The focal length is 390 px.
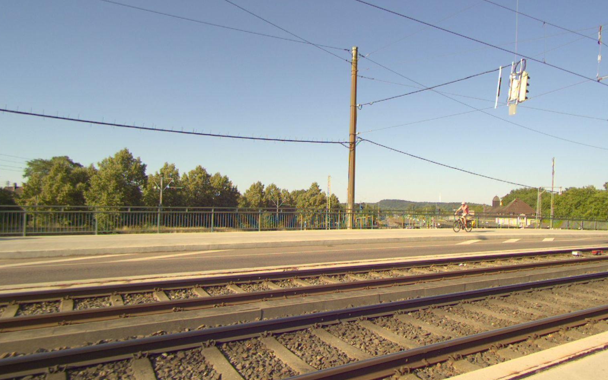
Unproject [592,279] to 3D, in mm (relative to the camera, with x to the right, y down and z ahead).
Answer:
(6009, 1791, 8046)

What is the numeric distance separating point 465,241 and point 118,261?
48.9ft

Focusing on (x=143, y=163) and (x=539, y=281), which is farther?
(x=143, y=163)

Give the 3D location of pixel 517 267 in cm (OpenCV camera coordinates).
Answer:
(515, 181, 935)

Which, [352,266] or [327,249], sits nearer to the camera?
[352,266]

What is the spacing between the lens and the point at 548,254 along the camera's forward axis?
490 inches

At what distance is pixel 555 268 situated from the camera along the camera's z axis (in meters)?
8.63

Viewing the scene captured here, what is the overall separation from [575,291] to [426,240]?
40.5 feet

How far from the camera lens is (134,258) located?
40.0ft

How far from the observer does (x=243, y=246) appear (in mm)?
15967

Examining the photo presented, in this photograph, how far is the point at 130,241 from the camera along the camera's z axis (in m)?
14.9

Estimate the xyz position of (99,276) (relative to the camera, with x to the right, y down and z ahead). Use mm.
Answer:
(-4685, 1902, 9052)

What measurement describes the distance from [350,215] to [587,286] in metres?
17.8

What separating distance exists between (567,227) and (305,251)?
26.3 m

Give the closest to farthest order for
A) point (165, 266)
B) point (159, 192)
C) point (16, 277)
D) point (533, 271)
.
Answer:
point (533, 271) → point (16, 277) → point (165, 266) → point (159, 192)

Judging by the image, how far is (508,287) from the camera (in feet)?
22.6

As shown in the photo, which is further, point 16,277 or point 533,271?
point 16,277

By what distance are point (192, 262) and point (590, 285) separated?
953cm

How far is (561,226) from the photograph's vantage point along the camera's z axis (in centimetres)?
3291

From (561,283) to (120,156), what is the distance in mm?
59804

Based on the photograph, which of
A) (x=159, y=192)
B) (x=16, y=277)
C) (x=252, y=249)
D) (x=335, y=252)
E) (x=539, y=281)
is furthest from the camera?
(x=159, y=192)

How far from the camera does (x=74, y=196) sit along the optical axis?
1932 inches

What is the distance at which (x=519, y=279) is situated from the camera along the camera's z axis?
798cm
